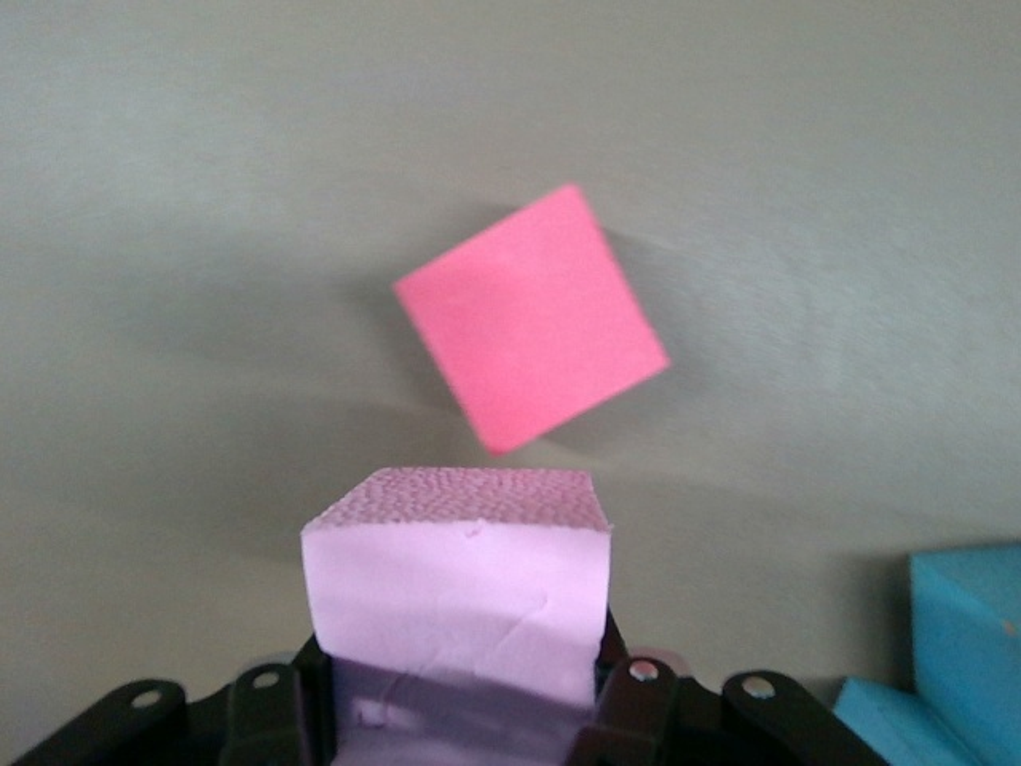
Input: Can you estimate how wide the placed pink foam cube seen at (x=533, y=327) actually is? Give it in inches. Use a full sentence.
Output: The width of the placed pink foam cube seen at (x=533, y=327) is 2.3 inches.
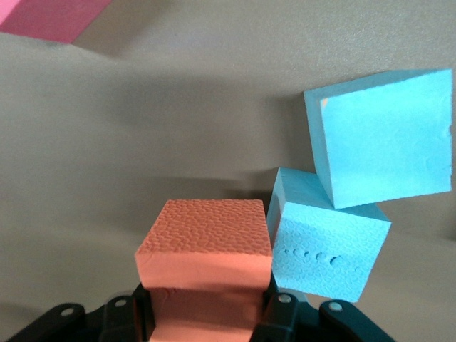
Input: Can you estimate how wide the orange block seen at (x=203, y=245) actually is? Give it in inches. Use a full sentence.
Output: The width of the orange block seen at (x=203, y=245) is 2.3 inches.
